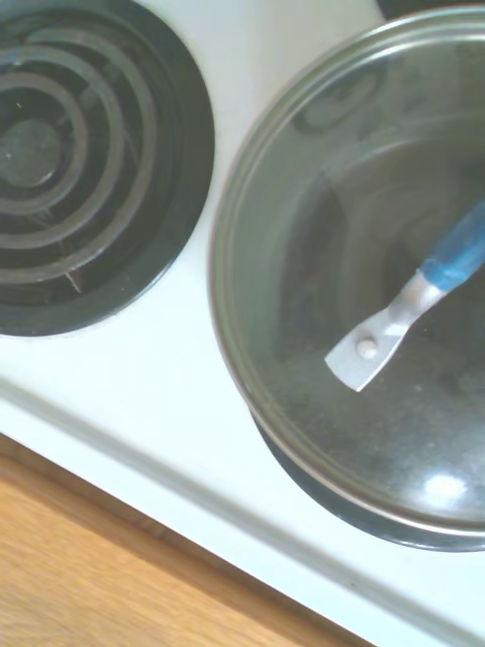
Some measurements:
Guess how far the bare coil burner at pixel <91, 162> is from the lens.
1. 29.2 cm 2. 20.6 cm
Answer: 1
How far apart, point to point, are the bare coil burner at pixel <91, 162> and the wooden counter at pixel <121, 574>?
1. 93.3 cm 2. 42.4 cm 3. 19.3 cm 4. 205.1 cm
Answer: 3
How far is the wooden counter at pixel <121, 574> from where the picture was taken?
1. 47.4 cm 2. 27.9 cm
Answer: 2
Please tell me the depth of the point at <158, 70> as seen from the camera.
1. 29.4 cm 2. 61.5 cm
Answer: 1
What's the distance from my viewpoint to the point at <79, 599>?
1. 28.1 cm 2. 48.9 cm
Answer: 1
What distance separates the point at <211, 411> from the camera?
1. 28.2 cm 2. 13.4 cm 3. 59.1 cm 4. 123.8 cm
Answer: 1
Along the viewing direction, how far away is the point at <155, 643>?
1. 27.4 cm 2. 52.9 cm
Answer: 1
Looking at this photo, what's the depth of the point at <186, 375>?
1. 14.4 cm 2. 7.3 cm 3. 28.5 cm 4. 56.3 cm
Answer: 3
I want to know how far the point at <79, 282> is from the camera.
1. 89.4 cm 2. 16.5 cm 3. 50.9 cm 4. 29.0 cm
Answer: 4
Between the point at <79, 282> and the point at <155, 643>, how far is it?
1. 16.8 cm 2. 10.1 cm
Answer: 1
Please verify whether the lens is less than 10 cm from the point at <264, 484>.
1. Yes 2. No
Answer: 2
